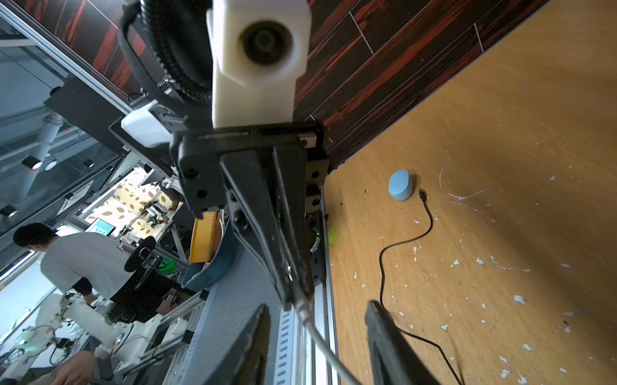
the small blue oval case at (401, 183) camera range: 40.1 cm
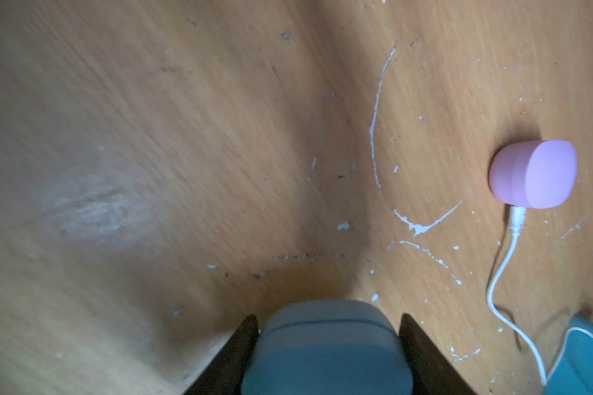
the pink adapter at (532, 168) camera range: 12.9 cm
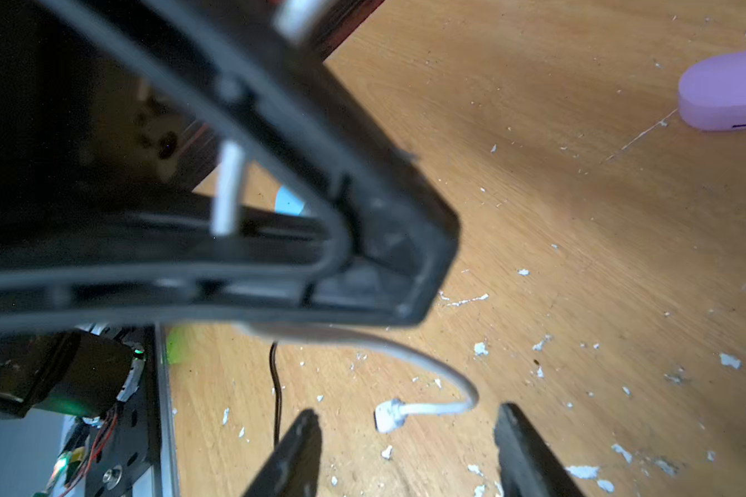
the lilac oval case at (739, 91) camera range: 20.9 cm
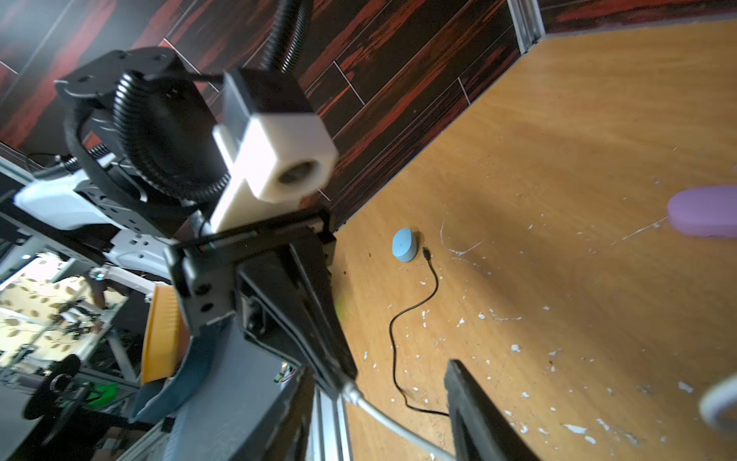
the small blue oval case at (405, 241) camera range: 45.0 cm
